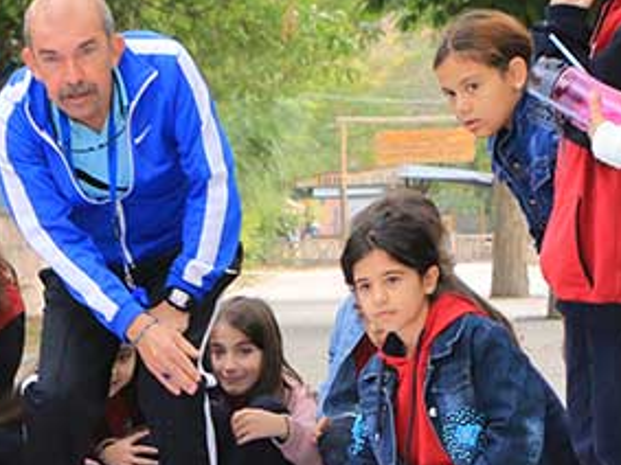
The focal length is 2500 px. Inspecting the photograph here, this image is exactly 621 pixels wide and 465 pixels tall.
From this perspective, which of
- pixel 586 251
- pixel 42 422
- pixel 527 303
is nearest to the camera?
pixel 586 251

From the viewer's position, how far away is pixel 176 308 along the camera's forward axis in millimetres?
6798

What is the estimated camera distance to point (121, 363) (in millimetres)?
7148

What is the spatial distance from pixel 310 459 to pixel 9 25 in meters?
24.3

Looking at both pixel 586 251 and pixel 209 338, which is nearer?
pixel 586 251

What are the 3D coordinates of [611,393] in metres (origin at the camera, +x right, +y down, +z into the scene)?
(0.69, 0.37, 5.92)

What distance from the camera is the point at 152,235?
704 centimetres

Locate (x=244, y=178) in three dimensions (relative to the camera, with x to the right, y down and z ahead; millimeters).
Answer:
(-1428, -1167, 54582)

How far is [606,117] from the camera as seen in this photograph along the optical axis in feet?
15.7

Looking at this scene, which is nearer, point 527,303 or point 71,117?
point 71,117

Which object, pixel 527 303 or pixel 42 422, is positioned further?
pixel 527 303

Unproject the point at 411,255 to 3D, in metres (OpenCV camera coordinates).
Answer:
(0.25, 0.06, 6.42)

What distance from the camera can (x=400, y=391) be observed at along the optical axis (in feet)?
21.3

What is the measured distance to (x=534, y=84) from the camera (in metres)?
5.51

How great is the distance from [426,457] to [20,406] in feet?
4.58

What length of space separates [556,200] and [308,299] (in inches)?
1317

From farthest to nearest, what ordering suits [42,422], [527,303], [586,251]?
[527,303]
[42,422]
[586,251]

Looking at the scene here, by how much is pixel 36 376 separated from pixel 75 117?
756 millimetres

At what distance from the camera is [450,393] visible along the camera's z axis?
635cm

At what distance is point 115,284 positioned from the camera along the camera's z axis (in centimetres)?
673

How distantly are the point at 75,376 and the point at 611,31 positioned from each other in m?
1.86

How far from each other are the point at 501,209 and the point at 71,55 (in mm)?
28659

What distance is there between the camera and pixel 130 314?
6.66 m
